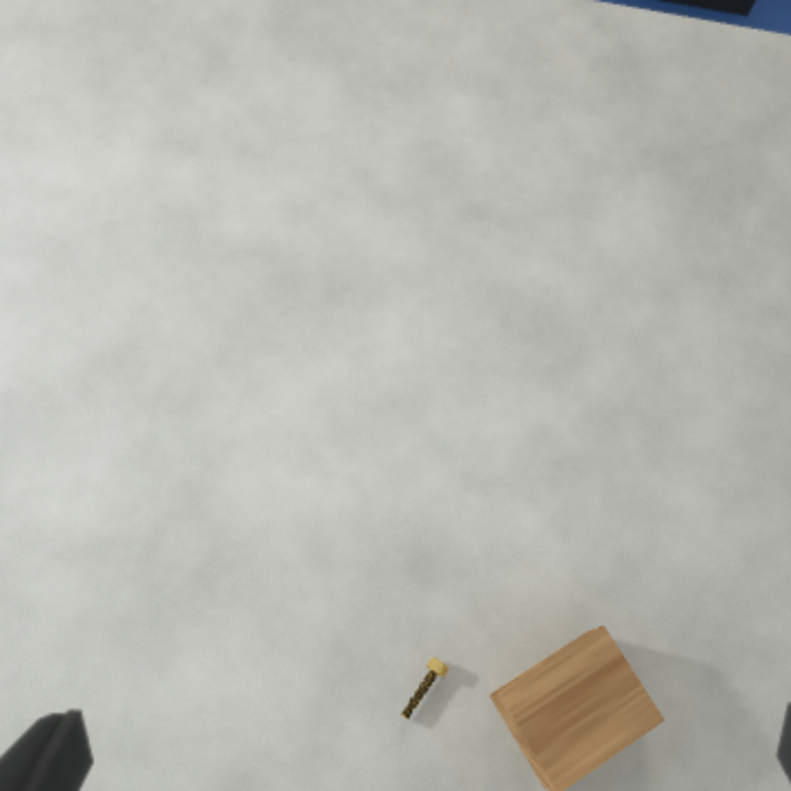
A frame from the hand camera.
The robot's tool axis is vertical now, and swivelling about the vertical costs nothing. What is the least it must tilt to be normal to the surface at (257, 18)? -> 0°
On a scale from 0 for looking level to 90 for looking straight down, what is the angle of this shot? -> 68°
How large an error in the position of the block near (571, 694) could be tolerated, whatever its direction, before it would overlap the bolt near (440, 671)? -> 2.1 centimetres
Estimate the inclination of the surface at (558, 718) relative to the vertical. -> 90°
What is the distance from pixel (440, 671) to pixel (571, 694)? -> 5.6 centimetres
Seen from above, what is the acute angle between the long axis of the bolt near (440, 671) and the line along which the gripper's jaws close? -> 55°
